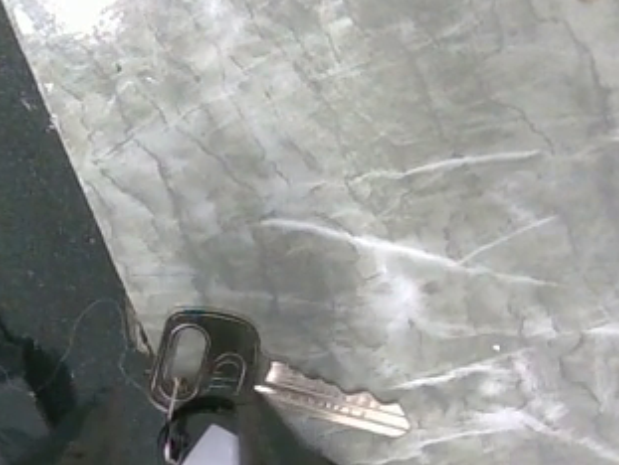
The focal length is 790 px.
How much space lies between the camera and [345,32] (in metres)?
0.138

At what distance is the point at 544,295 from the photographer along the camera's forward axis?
15.4 centimetres

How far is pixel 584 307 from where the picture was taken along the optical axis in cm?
15.5

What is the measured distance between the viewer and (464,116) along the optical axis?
0.144 metres

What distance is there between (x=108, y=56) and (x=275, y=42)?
2.9 cm

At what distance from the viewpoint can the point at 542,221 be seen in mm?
150

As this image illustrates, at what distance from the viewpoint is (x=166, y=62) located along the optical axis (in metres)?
0.138

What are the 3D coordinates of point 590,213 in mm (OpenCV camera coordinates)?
(50, -3, 150)

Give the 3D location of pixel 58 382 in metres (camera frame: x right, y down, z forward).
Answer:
(-0.053, 0.031, 0.158)

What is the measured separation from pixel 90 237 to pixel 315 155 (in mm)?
46

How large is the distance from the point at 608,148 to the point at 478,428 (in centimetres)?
5.9

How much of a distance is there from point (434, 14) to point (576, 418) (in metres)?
0.084

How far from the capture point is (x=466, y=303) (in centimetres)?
15.3

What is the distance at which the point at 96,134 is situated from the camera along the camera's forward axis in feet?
0.462

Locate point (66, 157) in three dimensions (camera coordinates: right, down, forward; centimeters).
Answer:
(-4.5, -1.4, 14.4)

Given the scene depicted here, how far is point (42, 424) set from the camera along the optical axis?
15.9 centimetres

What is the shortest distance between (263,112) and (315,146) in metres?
0.011

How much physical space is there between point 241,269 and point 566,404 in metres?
0.070
